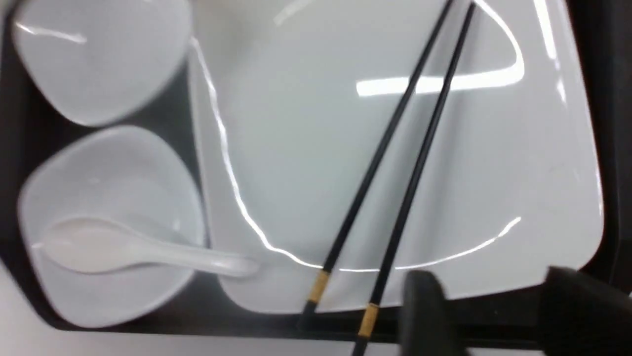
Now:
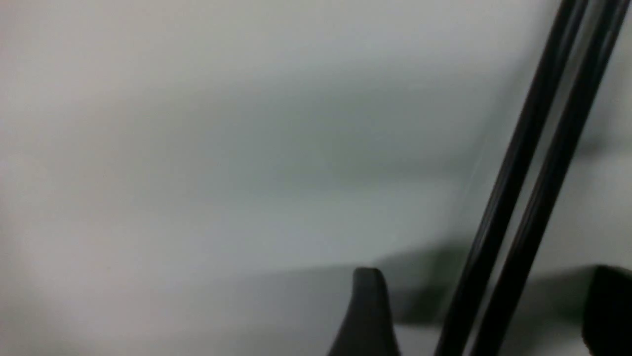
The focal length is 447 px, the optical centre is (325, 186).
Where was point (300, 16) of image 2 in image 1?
[356, 43]
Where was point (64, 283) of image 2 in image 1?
[250, 146]
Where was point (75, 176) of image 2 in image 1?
[267, 99]
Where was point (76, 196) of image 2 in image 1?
[265, 107]
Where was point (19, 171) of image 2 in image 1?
[246, 97]
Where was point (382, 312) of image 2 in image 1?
on the gripper
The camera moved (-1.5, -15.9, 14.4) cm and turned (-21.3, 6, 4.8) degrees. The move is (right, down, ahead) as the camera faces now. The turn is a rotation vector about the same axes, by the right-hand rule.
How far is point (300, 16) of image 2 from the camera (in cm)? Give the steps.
Match in image 1: (356, 43)
Lens distortion: small
Without the rotation = (356, 43) rotated by (21.3, -6, -4.8) degrees = (287, -177)
Parallax in y = -177 − 16 = -193 px
Pixels from centre = -177 − 186 = -363 px
Depth = (focal length × move down − pixels from centre × move ahead) / parallax = (447 × (-15.9) − (-363) × 14.4) / (-193) = (-7107.3 − (-5227.2)) / (-193) = -1880.1 / (-193) = 9.7 cm
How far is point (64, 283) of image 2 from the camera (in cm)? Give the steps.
Match in image 1: (250, 146)
Lens distortion: small
Without the rotation = (250, 146) rotated by (21.3, -6, -4.8) degrees = (178, -30)
Parallax in y = -30 − 283 = -313 px
Pixels from centre = -30 − 186 = -216 px
Depth = (focal length × move down − pixels from centre × move ahead) / parallax = (447 × (-15.9) − (-216) × 14.4) / (-313) = (-7107.3 − (-3110.4)) / (-313) = -3996.9 / (-313) = 12.8 cm
